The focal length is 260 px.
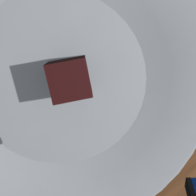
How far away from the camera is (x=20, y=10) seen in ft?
0.68

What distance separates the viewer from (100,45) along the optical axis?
0.22 m

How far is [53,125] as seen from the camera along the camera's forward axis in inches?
8.99

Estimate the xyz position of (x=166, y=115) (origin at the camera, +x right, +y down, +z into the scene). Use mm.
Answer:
(60, 15, 224)

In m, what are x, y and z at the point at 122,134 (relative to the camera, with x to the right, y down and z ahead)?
(0.022, 0.032, 0.234)

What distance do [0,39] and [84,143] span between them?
108mm

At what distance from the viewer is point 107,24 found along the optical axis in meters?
0.21

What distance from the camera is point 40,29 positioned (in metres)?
0.21

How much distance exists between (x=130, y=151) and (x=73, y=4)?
132 millimetres

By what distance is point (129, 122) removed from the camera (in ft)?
0.76

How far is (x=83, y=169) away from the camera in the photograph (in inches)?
9.31

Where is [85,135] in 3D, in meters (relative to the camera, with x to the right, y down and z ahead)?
(-0.011, 0.033, 0.232)

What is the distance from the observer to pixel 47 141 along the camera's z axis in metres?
0.23

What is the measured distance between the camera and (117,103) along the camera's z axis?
0.745ft

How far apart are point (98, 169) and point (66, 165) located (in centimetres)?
2.9
